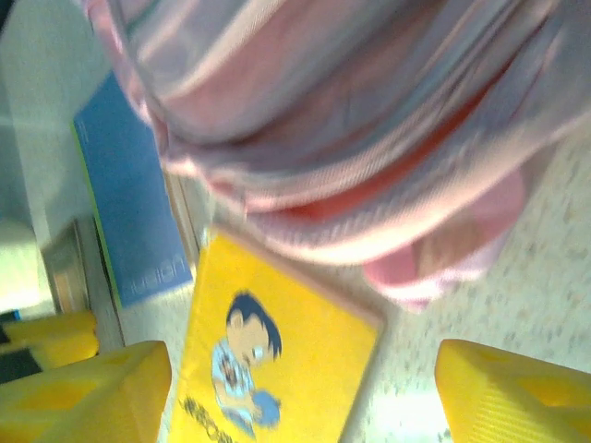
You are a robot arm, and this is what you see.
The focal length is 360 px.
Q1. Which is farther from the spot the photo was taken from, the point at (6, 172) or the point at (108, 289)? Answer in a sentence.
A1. That would be the point at (6, 172).

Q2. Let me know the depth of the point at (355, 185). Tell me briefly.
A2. Close to 0.134 metres.

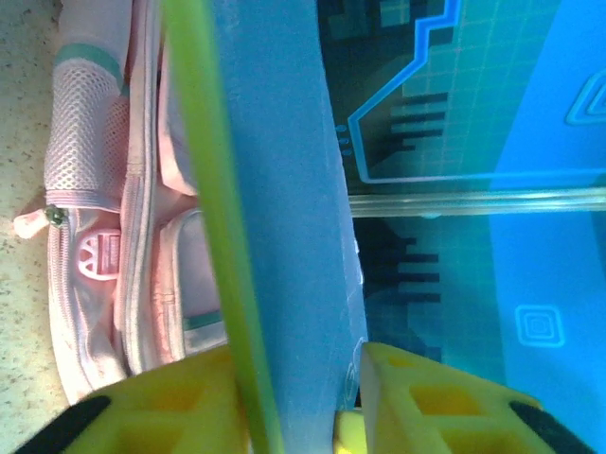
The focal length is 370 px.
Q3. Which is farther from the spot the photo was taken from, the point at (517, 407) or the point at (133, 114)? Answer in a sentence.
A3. That would be the point at (133, 114).

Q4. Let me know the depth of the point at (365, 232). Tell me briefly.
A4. Close to 0.853 metres.

